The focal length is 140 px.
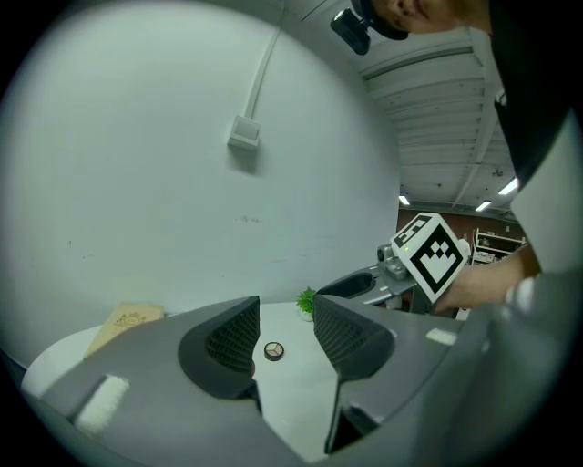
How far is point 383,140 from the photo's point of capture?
3.376ft

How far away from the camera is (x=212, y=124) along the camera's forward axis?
317mm

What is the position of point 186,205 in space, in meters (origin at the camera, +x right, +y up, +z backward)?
(-0.276, 0.071, -0.325)

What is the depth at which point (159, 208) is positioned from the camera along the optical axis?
285 mm

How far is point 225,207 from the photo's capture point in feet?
1.272

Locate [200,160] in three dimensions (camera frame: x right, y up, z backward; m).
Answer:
(-0.242, 0.202, -0.324)

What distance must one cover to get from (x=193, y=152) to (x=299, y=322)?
2.005ft

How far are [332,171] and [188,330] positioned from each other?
734 millimetres

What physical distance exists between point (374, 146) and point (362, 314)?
4.338 feet

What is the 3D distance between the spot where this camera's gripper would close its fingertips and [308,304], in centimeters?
35.0

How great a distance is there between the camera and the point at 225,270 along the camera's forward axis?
41.3 centimetres

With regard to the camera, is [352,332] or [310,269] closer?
[352,332]

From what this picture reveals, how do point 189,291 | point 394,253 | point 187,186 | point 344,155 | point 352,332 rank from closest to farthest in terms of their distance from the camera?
point 352,332
point 394,253
point 187,186
point 189,291
point 344,155

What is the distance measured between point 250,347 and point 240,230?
0.366 metres

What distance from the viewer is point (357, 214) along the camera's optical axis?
0.826 meters

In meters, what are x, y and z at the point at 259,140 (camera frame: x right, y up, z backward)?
(-0.093, 0.309, -0.408)

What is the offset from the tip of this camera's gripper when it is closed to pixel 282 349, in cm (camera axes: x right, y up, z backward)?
(-1.8, -24.3, -17.2)

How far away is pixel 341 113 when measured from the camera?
2.067 ft

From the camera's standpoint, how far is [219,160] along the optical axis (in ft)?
1.157

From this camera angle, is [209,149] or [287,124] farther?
[287,124]

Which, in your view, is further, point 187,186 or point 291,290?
point 291,290

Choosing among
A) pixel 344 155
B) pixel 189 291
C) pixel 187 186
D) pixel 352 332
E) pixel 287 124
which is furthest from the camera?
pixel 344 155

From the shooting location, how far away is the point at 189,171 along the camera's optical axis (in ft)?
1.029

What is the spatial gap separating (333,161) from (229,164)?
0.509 m

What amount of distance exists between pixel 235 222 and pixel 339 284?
0.339 metres

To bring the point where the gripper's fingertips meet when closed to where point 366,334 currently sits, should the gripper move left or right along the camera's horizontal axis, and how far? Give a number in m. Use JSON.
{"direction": "right", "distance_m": 0.031}

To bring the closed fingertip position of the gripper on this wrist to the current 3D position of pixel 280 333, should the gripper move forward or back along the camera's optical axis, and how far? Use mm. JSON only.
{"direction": "forward", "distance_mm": 242}
